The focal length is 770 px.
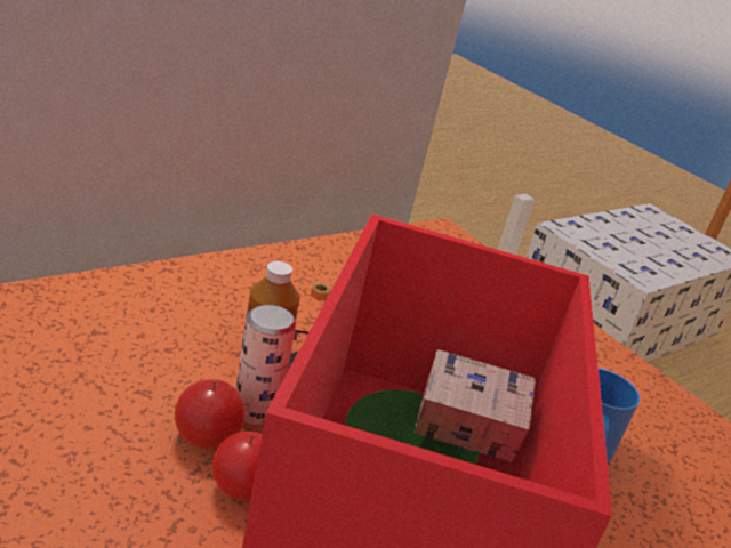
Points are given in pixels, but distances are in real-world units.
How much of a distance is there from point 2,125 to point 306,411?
59.9 cm

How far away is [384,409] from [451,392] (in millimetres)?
110

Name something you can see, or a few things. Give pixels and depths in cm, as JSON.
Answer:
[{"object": "box", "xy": [476, 407], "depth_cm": 83.0}, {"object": "can", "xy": [264, 359], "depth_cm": 82.0}]

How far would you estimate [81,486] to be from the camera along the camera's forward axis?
75.1 centimetres

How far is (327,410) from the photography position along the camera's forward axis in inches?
35.97

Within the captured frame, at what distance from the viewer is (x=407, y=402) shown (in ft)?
3.049

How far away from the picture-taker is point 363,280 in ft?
2.992

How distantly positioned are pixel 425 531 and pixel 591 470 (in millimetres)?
137

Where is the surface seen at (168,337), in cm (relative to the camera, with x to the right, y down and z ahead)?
(-24.8, 8.0, 97.9)

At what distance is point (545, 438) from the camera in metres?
0.799

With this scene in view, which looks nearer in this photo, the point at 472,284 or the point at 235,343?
the point at 472,284

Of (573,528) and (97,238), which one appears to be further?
(97,238)

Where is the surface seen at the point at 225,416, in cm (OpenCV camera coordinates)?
(-14.3, 14.6, 79.4)

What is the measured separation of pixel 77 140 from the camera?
1080 mm

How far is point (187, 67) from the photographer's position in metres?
1.119

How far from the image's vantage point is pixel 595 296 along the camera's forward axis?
9.344 feet

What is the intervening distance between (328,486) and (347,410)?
0.335 meters

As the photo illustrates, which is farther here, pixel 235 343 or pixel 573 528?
pixel 235 343
